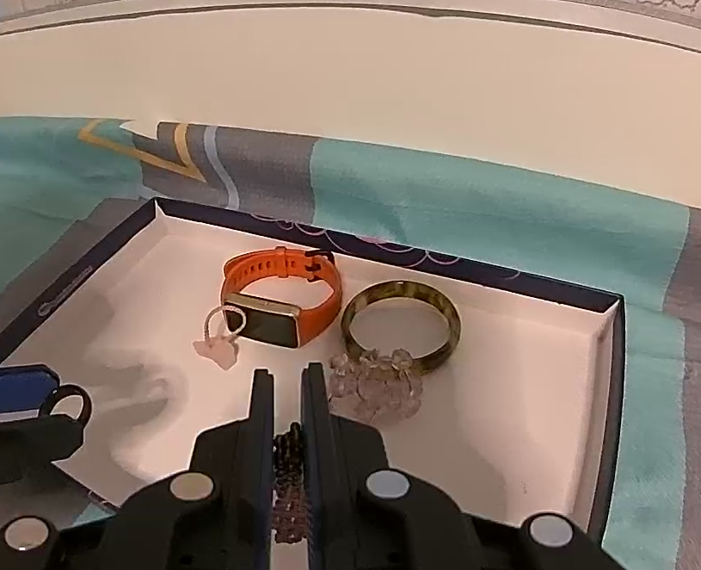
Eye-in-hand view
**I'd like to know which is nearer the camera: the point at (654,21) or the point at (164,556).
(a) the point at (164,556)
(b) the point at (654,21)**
(a) the point at (164,556)

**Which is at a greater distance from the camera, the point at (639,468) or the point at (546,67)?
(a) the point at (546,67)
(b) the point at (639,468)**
(a) the point at (546,67)

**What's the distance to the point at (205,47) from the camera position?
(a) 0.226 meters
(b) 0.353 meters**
(b) 0.353 meters

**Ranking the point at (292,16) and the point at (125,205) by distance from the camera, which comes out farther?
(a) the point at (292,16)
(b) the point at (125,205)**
(b) the point at (125,205)

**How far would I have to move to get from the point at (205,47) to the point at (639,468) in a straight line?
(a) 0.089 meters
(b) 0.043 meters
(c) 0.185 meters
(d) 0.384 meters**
(d) 0.384 meters

